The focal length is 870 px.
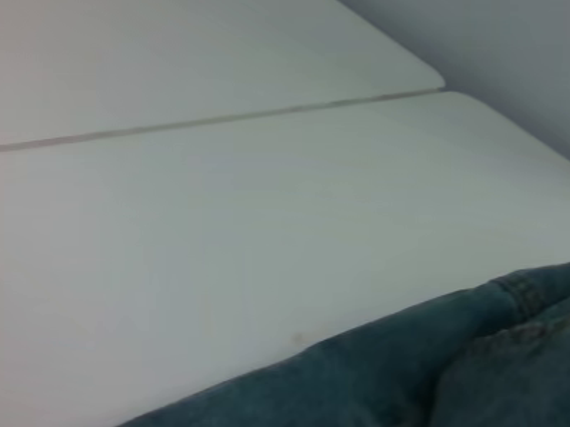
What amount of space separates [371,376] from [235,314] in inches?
2.34

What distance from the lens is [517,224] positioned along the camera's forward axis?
20.57 inches

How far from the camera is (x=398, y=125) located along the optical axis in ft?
1.889

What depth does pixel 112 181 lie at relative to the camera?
385 millimetres

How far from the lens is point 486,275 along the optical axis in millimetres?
454

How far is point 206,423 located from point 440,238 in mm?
224

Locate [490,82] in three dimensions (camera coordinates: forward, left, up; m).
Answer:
(0.705, -0.164, 0.105)

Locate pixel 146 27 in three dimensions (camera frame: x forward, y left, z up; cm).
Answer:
(53.9, 8.5, 11.4)

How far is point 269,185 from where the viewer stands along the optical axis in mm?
440

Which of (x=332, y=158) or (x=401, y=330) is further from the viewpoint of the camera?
(x=332, y=158)

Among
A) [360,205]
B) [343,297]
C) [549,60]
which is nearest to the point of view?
[343,297]

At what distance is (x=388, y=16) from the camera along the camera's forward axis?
748mm

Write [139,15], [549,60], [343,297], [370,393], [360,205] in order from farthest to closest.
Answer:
[549,60] > [139,15] > [360,205] > [343,297] > [370,393]

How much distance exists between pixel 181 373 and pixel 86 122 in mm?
162

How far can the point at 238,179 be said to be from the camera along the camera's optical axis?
16.99 inches

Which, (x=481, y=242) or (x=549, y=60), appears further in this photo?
(x=549, y=60)

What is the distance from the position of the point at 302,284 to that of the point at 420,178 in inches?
6.60

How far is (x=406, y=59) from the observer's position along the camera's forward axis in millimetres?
693

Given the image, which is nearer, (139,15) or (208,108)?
(208,108)

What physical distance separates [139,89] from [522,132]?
0.320 m

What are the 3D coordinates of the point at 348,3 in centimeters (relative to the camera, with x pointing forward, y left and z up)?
(77.0, -5.6, 18.4)

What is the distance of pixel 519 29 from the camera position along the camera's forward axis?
0.683 meters

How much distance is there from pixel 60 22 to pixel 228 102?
0.343 feet
